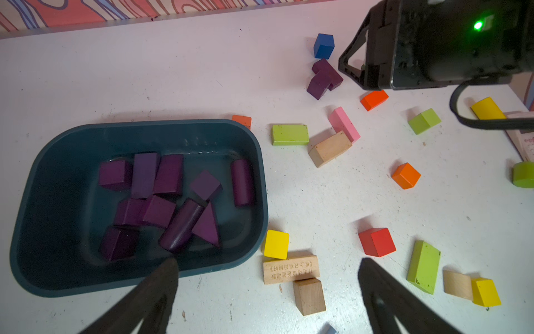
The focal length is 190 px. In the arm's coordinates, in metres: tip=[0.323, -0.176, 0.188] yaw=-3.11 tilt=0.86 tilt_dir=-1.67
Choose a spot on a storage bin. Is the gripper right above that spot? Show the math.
Storage bin: pixel (57, 161)
Going straight down, the gripper lands at: (252, 256)
Error right in the picture ≈ -0.223 m
Error up in the picture ≈ 0.094 m
Picture right, in the arm's axes = (cos(yaw), sin(yaw)) = (cos(-3.11), sin(-3.11)) = (-1.000, -0.032)
Picture up, in the arm's axes = (-sin(yaw), cos(yaw)) = (0.032, -1.000)
Move = error right · picture right + error up · picture up = -0.223 · (-1.000, -0.032) + 0.094 · (0.032, -1.000) = (0.226, -0.087) m
New position = tip + move = (0.323, -0.176) + (0.226, -0.087) = (0.549, -0.263) m
Distance to move = √(0.226² + (-0.087)²) = 0.242 m
Lined up (within 0.02 m)? 0.242 ≥ 0.02, so no
